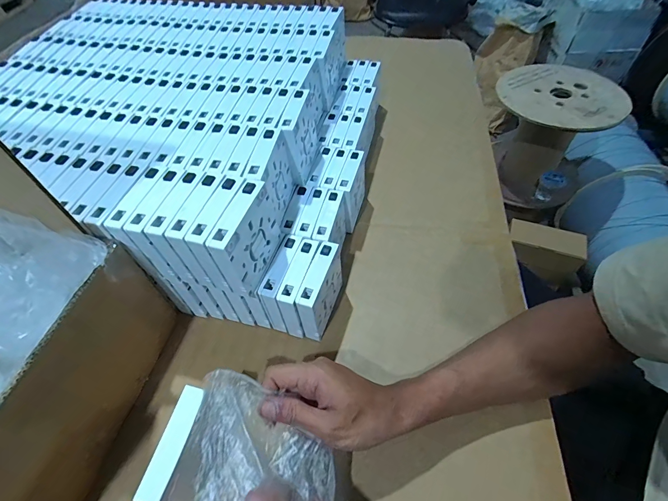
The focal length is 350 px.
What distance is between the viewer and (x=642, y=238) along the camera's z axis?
1.03 meters

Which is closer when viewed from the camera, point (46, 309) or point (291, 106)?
point (46, 309)

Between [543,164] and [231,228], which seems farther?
[543,164]

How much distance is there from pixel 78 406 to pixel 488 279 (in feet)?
1.52

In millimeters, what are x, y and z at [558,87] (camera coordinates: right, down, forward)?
(649, -473, 1003)

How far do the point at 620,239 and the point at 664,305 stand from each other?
979mm

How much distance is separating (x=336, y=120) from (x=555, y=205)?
2.936 ft

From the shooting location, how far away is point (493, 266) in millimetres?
463

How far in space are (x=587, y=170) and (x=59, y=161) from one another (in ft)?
4.69

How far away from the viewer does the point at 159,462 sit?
0.27 metres

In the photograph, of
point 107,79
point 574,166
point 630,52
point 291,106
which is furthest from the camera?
point 630,52

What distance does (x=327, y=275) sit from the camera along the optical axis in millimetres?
390

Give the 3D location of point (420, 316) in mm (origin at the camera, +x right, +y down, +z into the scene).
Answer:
(108, 82, 433)

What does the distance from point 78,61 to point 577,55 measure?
74.23 inches

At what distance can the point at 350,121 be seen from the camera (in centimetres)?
54.6

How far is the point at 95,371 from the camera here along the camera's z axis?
325mm

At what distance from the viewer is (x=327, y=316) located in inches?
16.65

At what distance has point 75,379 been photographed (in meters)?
0.30

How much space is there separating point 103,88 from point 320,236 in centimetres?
36.2

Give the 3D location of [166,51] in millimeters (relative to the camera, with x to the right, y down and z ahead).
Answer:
(-254, -301, 525)

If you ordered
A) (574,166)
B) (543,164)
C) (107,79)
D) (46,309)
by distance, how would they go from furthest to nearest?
(574,166)
(543,164)
(107,79)
(46,309)

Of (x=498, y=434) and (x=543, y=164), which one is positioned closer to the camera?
(x=498, y=434)

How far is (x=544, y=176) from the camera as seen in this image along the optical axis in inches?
41.59
